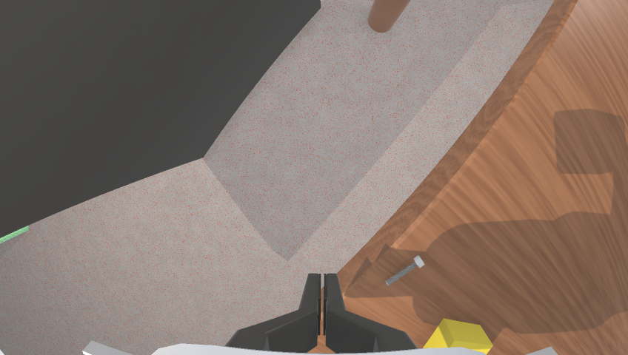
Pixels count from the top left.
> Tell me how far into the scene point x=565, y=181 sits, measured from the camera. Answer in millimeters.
119 millimeters
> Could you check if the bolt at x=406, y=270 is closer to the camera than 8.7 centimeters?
nope
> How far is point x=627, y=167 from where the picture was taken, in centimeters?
11.4 centimeters
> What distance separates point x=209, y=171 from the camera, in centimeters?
102.9 centimeters
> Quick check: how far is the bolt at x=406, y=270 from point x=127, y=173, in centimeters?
61.6 centimeters
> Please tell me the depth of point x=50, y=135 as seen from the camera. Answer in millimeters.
265 millimeters
